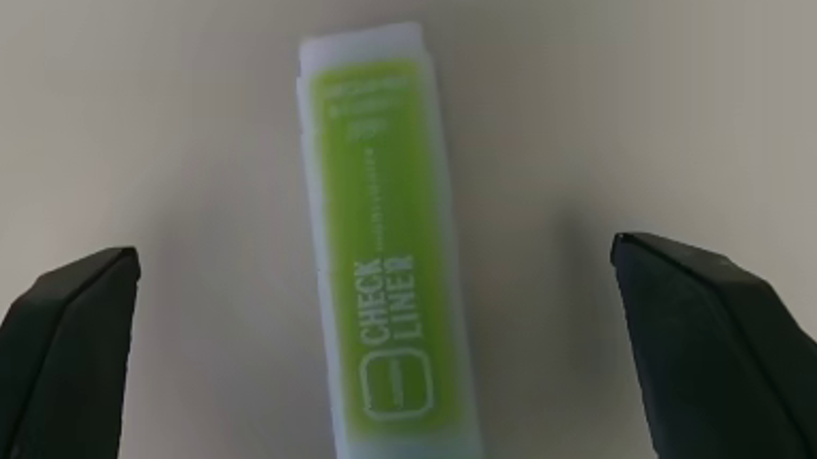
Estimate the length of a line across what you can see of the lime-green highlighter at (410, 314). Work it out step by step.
Physical span ≈ 2.4 cm
Endpoints: (323, 326), (462, 307)
Span in pixels = sqrt((462 - 323)^2 + (326 - 307)^2) = 140 px
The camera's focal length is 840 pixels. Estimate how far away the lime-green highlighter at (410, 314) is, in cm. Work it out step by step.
Distance from the camera = focal length * physical span / span in pixels = 840 * 2.4 / 140 = 14.4 cm
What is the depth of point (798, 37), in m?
0.15
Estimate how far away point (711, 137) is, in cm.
14.9
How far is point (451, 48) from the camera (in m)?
0.16
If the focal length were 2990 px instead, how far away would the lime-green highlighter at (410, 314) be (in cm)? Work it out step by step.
Distance from the camera = focal length * physical span / span in pixels = 2990 * 2.4 / 140 = 51.3 cm
